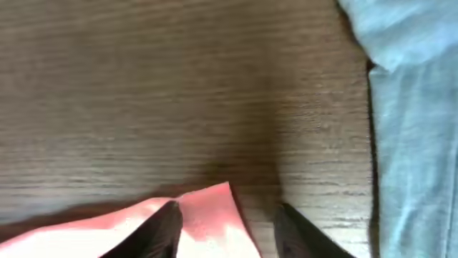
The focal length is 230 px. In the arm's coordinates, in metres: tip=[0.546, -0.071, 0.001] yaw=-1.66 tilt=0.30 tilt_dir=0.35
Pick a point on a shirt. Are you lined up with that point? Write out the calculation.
Shirt: at (214, 204)
Going straight down, the gripper lands at: (228, 207)
Error right in the picture ≈ -0.006 m
Error up in the picture ≈ 0.000 m
Picture right, in the arm's axes = (cos(yaw), sin(yaw)) = (cos(-1.66), sin(-1.66)) = (-0.089, -0.996)
Picture up, in the arm's axes = (-sin(yaw), cos(yaw)) = (0.996, -0.089)
Move = error right × picture right + error up × picture up = -0.006 × (-0.089, -0.996) + 0.000 × (0.996, -0.089) = (0.001, 0.006) m
New position = tip + move = (0.546, -0.071) + (0.001, 0.006) = (0.547, -0.065) m
Distance to move = √(0.001² + 0.006²) = 0.006 m
Lined up (within 0.02 m)? 0.006 < 0.02, so yes
